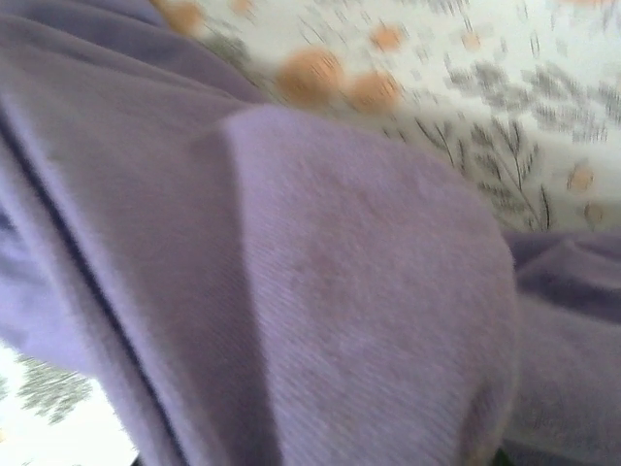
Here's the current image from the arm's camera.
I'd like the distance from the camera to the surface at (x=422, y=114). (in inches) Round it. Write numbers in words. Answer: eight inches
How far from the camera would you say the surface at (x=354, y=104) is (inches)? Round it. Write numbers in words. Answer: nine inches
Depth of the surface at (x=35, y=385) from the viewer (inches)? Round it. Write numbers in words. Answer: nine inches
